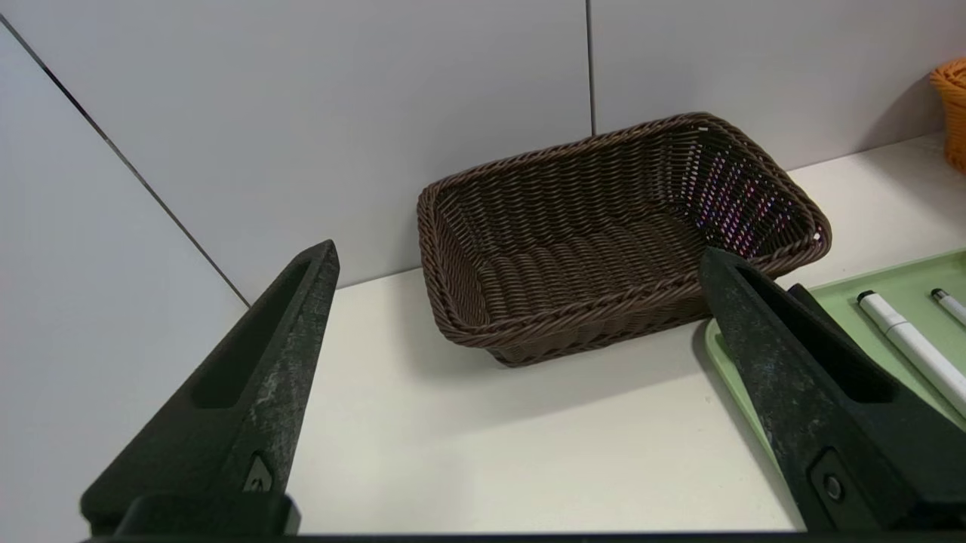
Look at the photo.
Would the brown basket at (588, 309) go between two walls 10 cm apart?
no
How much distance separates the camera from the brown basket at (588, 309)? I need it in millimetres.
approx. 341 mm
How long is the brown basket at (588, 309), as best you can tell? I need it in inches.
approx. 11.7 in
